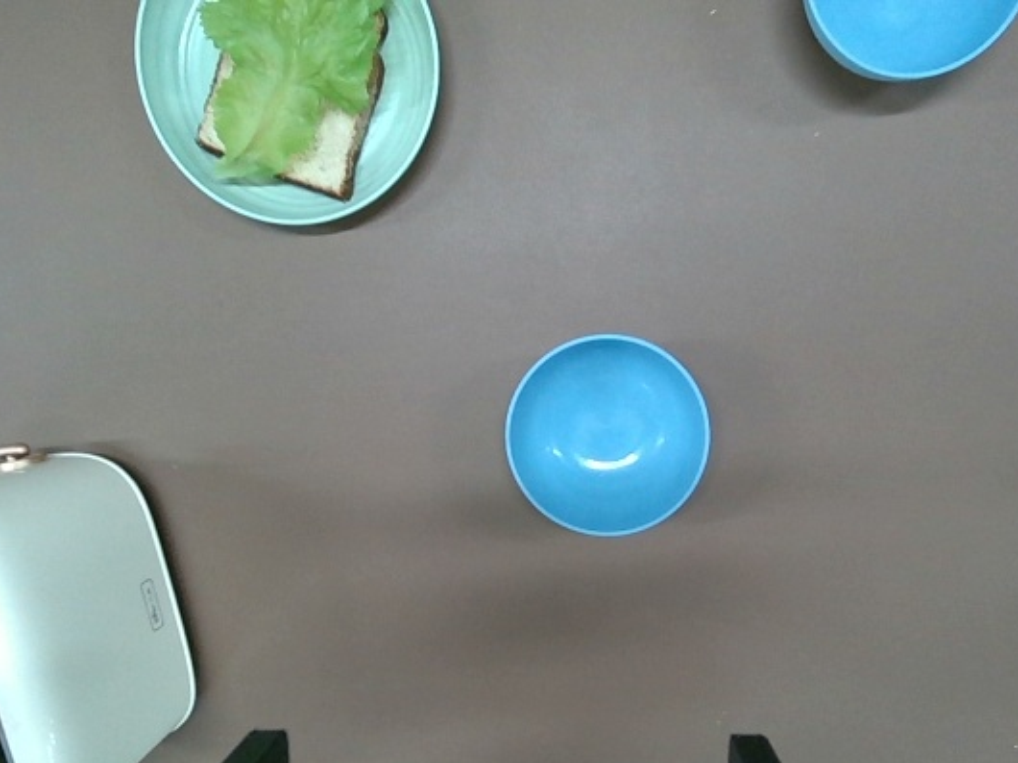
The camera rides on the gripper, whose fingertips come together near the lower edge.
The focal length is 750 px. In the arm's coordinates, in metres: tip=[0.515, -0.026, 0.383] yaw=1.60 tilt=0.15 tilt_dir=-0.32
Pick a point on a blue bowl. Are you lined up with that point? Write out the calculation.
Blue bowl: pixel (605, 421)
Going straight down, the gripper lands at: (570, 439)
Gap right in the picture ≈ 0.025 m
Gap up in the picture ≈ 0.011 m
Picture right, in the arm's axes = (cos(yaw), sin(yaw)) = (cos(1.60), sin(1.60)) = (-0.029, 1.000)
Picture up, in the arm's axes = (-sin(yaw), cos(yaw)) = (-1.000, -0.029)
Move = gap right × picture right + gap up × picture up = 0.025 × (-0.029, 1.000) + 0.011 × (-1.000, -0.029) = (-0.012, 0.025) m
Target = tip + move = (0.515, -0.026) + (-0.012, 0.025) = (0.503, -0.001) m
Distance to move = √((-0.012)² + 0.025²) = 0.028 m
Lined up (within 0.02 m)? 0.028 ≥ 0.02, so no
